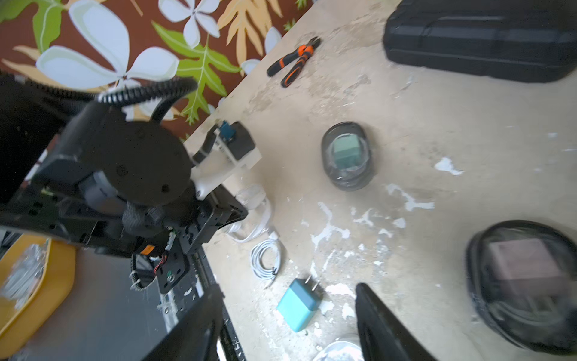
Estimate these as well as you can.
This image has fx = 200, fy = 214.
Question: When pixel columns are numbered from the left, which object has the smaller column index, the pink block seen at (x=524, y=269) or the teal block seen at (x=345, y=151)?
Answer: the teal block

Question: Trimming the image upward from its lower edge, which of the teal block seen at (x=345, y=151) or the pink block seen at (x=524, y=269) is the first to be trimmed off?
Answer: the pink block

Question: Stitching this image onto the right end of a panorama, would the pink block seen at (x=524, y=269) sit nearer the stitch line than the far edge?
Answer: no

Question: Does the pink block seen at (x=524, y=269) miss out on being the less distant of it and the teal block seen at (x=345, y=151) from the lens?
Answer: no

